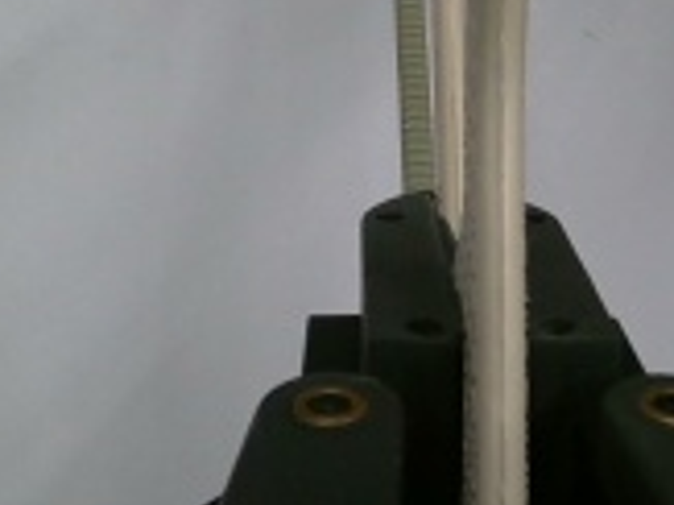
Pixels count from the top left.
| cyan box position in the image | Not visible |
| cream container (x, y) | Not in the image |
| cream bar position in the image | <494, 399> |
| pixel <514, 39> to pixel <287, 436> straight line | 3.9 centimeters |
